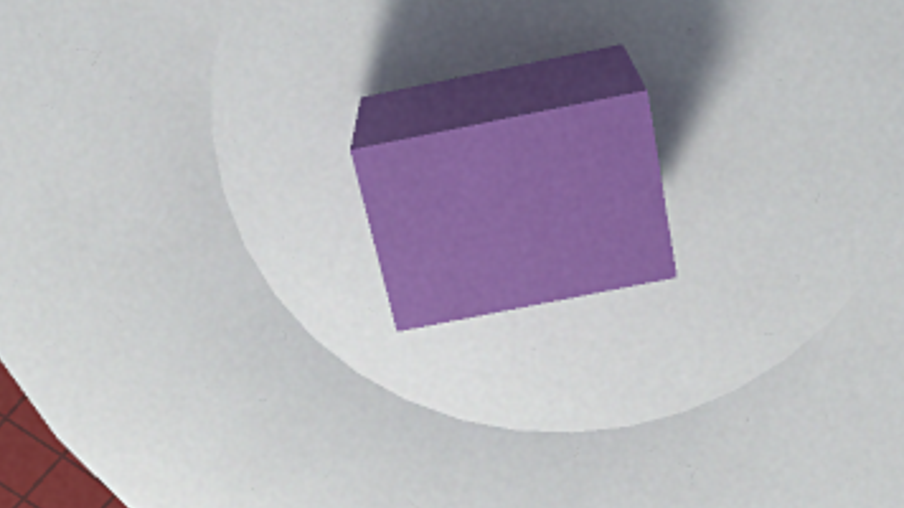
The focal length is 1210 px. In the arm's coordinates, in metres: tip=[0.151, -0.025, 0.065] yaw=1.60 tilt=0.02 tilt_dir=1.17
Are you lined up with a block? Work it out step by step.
Block: pixel (514, 189)
Where the gripper would land: (408, 27)
Error right in the picture ≈ 0.019 m
Error up in the picture ≈ -0.023 m
Picture right, in the arm's axes = (cos(yaw), sin(yaw)) = (cos(1.60), sin(1.60)) = (-0.029, 1.000)
Picture up, in the arm's axes = (-sin(yaw), cos(yaw)) = (-1.000, -0.029)
Move = error right × picture right + error up × picture up = 0.019 × (-0.029, 1.000) + (-0.023) × (-1.000, -0.029) = (0.022, 0.020) m
New position = tip + move = (0.151, -0.025) + (0.022, 0.020) = (0.173, -0.005) m
Distance to move = √(0.022² + 0.020²) = 0.030 m
Lined up (within 0.02 m)? 0.030 ≥ 0.02, so no
